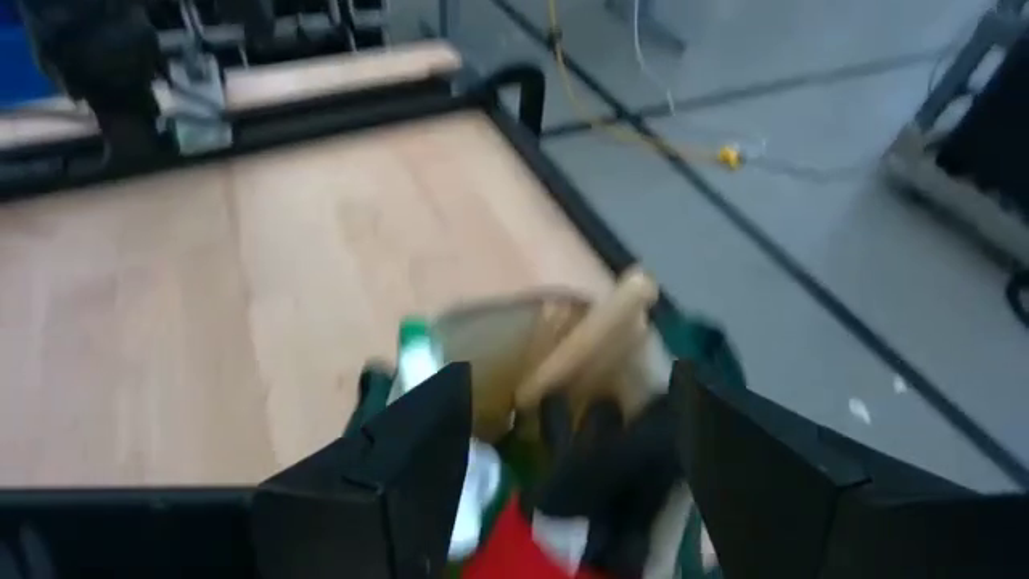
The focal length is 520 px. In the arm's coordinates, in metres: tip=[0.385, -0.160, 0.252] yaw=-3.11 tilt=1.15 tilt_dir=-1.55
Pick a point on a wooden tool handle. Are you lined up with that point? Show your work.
Wooden tool handle: pixel (613, 316)
Going straight down, the gripper lands at: (534, 563)
Gap right in the image ~ 0.036 m
Gap up in the image ~ 0.100 m
Image right, in the arm's axes = (cos(yaw), sin(yaw)) = (cos(-3.11), sin(-3.11)) = (-1.000, -0.032)
Image up, in the arm's axes = (-sin(yaw), cos(yaw)) = (0.032, -1.000)
Move = gap right * image right + gap up * image up = 0.036 * (-1.000, -0.032) + 0.100 * (0.032, -1.000) = (-0.033, -0.101) m
New position = tip + move = (0.385, -0.160) + (-0.033, -0.101) = (0.352, -0.261) m
Length of the move = sqrt((-0.033)**2 + (-0.101)**2) = 0.106 m
Lined up (within 0.02 m)? 0.106 >= 0.02, so no
